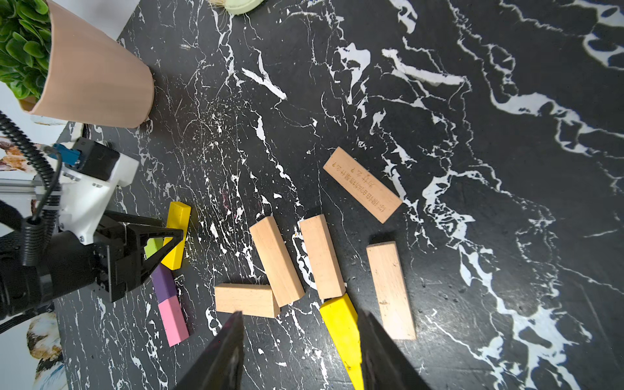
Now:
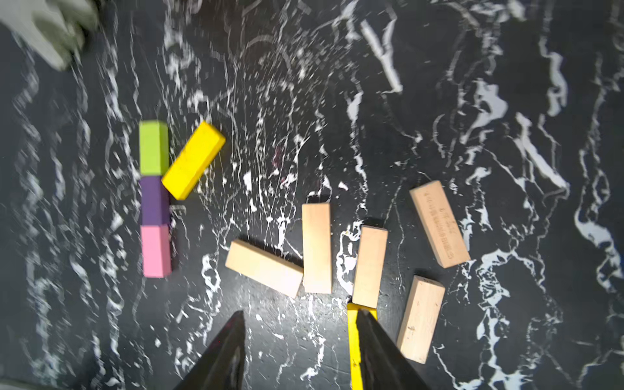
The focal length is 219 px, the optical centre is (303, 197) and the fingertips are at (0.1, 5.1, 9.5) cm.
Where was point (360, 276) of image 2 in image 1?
[315, 269]
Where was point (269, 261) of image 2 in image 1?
[245, 291]
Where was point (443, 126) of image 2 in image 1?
[328, 101]
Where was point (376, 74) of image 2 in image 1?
[265, 96]
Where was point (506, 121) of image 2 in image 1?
[376, 62]
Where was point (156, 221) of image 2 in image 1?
[165, 295]
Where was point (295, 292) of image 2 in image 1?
[273, 311]
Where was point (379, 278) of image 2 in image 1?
[332, 263]
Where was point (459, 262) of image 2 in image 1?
[395, 209]
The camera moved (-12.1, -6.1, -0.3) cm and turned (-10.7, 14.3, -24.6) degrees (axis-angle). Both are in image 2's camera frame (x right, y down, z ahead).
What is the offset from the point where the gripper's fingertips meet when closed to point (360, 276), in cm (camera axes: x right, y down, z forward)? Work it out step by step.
Same point in image 1: (315, 269)
Lens distortion: small
With the camera's turn undone = (315, 269) rotated by (10.7, -14.3, 24.6) degrees = (239, 215)
Shift in x = 239 - 360 = -121 px
Pixels from centre = 239 - 303 = -64 px
Depth = (focal length * move right - pixels from centre * move ahead) / shift = (219 * (-12.1) - (-64) * (-0.3)) / (-121) = (-2649.9 - 19.2) / (-121) = -2669.1 / (-121) = 22.1 cm
Right of the camera: about 5.8 cm
Down from the camera: about 7.4 cm
Offset = (right, down, depth) - fingertips = (5.8, 7.4, 22.1) - (0.1, 5.1, 9.5) = (5.7, 2.3, 12.6) cm
If I closed now, would that point be between the fingertips? no
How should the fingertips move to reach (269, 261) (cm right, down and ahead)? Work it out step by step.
Same point in image 1: (245, 291)
Lens distortion: small
With the camera's turn undone = (245, 291) rotated by (10.7, -14.3, 24.6) degrees = (158, 209)
Shift in x = 158 - 269 = -111 px
Pixels from centre = 158 - 303 = -145 px
Depth = (focal length * move right - pixels from centre * move ahead) / shift = (219 * (-12.1) - (-145) * (-0.3)) / (-111) = (-2649.9 - 43.5) / (-111) = -2693.4 / (-111) = 24.3 cm
Right of the camera: about -3.7 cm
Down from the camera: about 6.6 cm
Offset = (right, down, depth) - fingertips = (-3.7, 6.6, 24.3) - (0.1, 5.1, 9.5) = (-3.8, 1.5, 14.8) cm
If I closed now, would that point be between the fingertips? no
